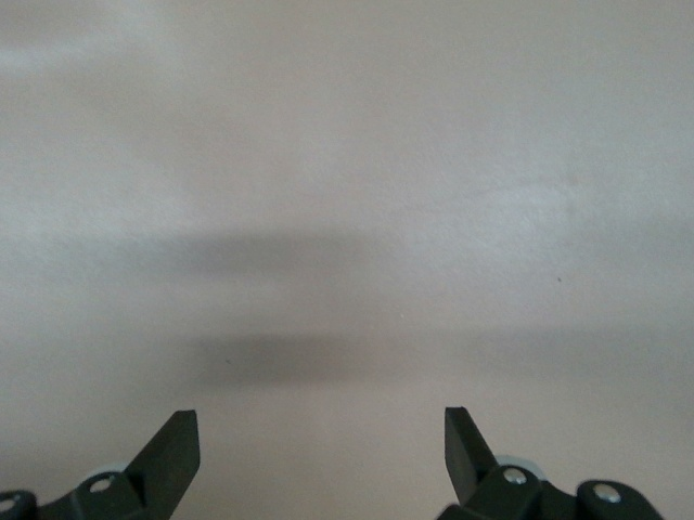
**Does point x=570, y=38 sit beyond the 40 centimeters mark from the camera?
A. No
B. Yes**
A

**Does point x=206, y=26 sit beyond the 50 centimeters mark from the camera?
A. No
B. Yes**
A

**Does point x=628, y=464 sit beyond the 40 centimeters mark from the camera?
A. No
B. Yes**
A

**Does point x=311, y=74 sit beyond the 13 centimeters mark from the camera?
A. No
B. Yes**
B

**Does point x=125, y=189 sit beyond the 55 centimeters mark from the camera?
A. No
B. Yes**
A

